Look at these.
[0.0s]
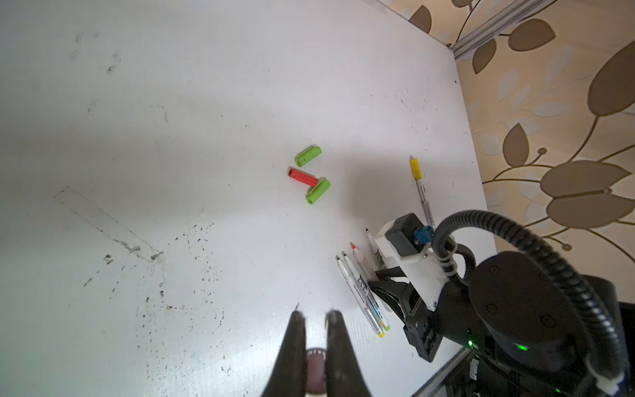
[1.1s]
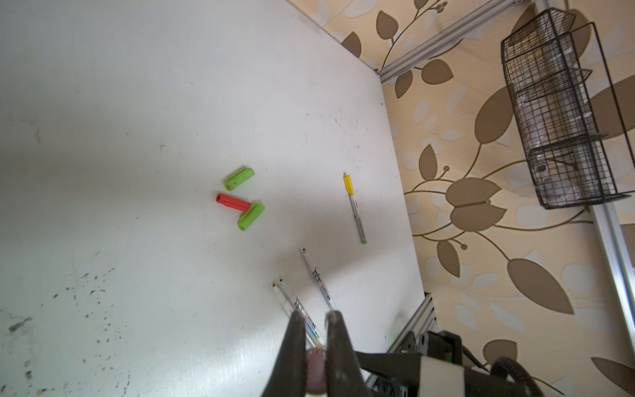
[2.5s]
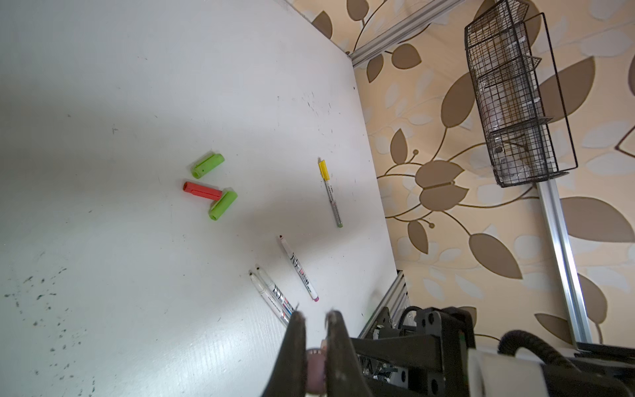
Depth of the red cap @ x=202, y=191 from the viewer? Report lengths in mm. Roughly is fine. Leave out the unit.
249
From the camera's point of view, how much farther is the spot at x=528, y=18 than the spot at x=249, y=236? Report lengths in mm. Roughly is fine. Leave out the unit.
226
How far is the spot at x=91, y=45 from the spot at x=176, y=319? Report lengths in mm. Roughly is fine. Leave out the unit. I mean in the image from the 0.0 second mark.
241
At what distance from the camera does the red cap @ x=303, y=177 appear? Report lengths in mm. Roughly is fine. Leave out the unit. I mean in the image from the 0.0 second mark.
287
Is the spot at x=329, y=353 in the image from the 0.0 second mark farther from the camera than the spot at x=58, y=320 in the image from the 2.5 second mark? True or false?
false
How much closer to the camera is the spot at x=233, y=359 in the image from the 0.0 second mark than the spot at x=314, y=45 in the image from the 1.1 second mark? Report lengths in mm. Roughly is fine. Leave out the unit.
262
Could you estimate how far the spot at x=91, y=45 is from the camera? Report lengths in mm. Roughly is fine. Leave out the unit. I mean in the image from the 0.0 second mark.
197
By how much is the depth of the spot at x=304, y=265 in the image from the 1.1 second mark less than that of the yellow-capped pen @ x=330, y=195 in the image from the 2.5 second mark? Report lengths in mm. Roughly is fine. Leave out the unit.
125
